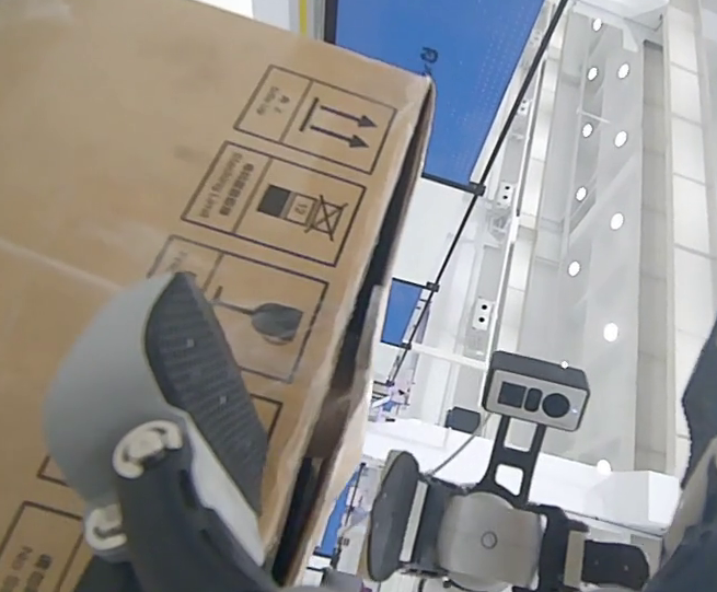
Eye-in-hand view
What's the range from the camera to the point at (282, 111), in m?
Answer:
Roughly 0.193m from the viewpoint.
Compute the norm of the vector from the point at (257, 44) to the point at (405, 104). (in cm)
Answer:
I get 6.0cm.
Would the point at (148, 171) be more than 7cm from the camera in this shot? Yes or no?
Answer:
Yes
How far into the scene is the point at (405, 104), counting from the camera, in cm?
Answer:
That's 20.0cm.
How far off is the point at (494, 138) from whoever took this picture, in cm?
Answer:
Approximately 282.8cm.
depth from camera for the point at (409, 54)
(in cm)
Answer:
About 256.0cm from the camera.
